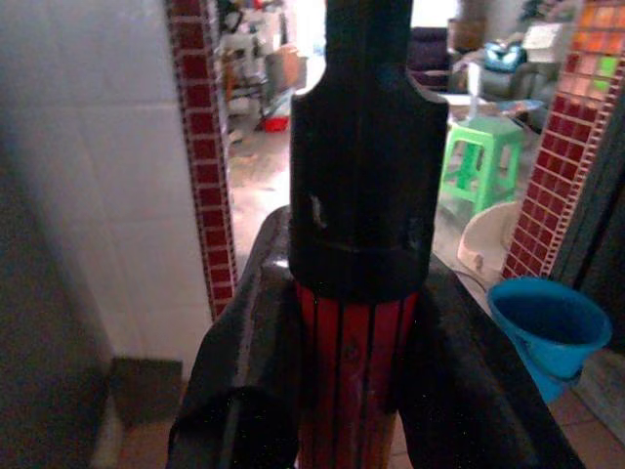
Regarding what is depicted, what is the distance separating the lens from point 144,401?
36.68 inches

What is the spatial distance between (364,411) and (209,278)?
86.0 centimetres

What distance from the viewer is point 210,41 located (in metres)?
0.68

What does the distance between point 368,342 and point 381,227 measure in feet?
0.07

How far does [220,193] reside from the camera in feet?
2.65

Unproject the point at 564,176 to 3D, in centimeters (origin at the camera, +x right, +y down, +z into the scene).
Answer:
(65.3, -13.9, 103.4)

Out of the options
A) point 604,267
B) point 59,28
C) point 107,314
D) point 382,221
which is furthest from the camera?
point 604,267

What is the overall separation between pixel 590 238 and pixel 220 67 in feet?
3.37

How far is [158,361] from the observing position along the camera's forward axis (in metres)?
0.99

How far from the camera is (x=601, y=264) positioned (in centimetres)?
107.6

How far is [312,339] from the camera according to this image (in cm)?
6.7

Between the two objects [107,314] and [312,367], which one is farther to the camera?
[107,314]

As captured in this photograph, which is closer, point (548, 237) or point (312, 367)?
point (312, 367)

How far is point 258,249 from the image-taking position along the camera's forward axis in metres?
0.08

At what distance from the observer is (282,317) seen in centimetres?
6.2

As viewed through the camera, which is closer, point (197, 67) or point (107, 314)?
point (197, 67)

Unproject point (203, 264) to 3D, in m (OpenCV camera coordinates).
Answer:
(-0.244, 0.075, 0.880)

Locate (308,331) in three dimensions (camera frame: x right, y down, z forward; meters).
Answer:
(-0.001, 0.017, 0.067)

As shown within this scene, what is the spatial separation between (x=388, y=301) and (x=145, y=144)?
78.0cm

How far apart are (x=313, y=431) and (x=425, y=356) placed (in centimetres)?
3.0

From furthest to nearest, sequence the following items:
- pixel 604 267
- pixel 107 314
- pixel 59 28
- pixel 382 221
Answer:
pixel 604 267
pixel 107 314
pixel 59 28
pixel 382 221

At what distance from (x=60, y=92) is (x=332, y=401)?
80.4 centimetres

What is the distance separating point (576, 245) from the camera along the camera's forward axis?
107.5cm
